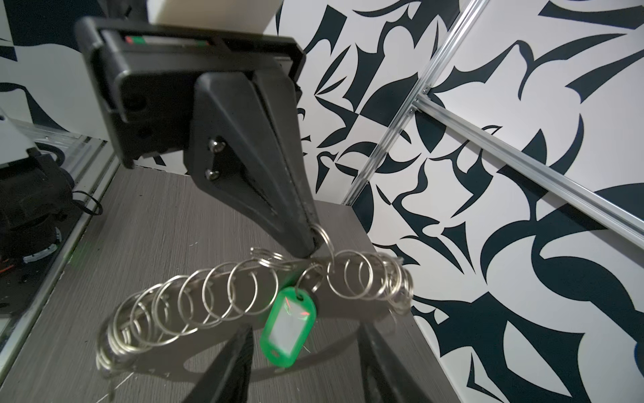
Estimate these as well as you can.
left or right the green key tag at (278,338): Left
